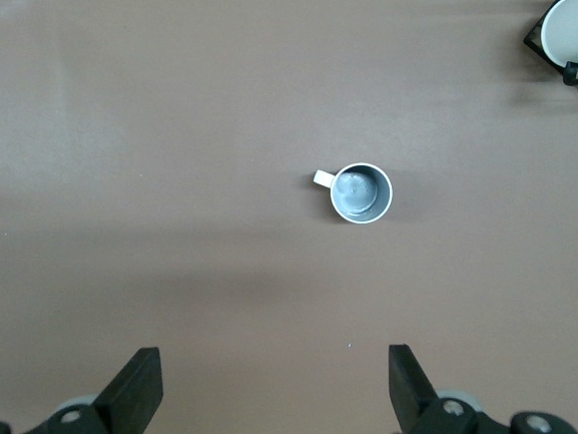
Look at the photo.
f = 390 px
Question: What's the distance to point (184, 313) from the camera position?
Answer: From the lens, point (184, 313) is about 65.7 centimetres away.

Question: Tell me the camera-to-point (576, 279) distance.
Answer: Seen from the camera, point (576, 279) lies at a depth of 60.1 centimetres.

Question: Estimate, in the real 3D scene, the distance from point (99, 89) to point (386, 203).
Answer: The straight-line distance between point (99, 89) and point (386, 203) is 48.3 centimetres.

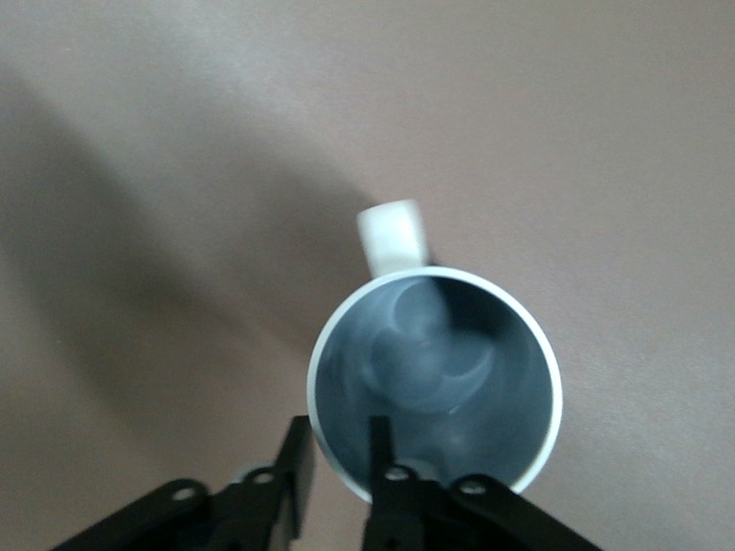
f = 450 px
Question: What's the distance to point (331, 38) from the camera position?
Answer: From the lens, point (331, 38) is about 23.4 centimetres away.

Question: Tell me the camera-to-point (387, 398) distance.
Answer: Seen from the camera, point (387, 398) lies at a depth of 20.0 centimetres.

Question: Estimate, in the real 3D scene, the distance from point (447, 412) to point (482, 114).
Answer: The straight-line distance between point (447, 412) and point (482, 114) is 15.0 centimetres.

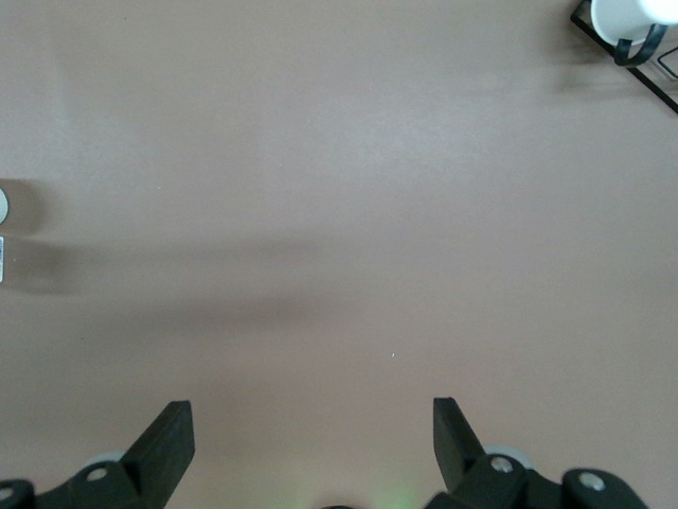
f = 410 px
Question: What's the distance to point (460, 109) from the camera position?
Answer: From the lens, point (460, 109) is about 58.3 centimetres away.

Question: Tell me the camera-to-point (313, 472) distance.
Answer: Seen from the camera, point (313, 472) lies at a depth of 69.6 centimetres.

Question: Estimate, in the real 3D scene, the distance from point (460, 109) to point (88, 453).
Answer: The straight-line distance between point (460, 109) and point (88, 453) is 81.5 centimetres.

